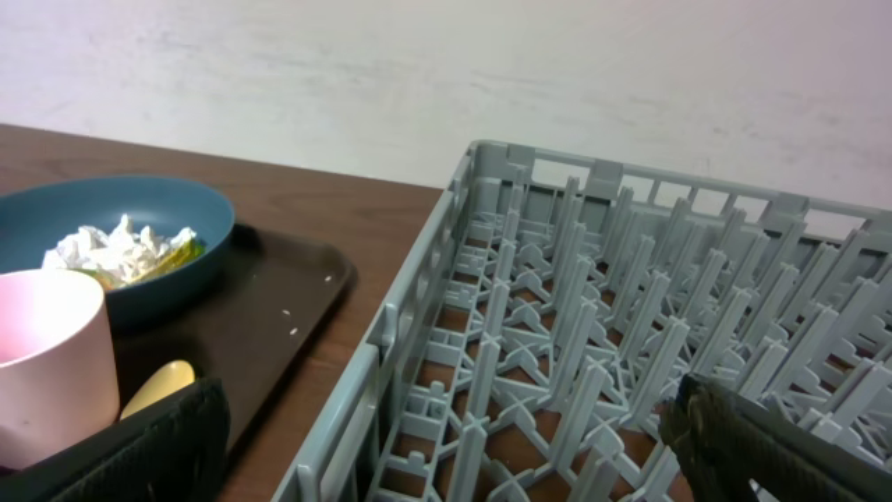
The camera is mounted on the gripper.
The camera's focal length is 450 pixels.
**How far am I from the yellow spoon, measured at the fingertips?**
Approximately 25.6 cm.

**Tell me how far the end effector's fingertips are from the pink cup.**
Approximately 22.3 cm.

**Is the grey rack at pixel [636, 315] at a distance of less than 10 cm from the tips of the gripper fingers? Yes or no?**
No.

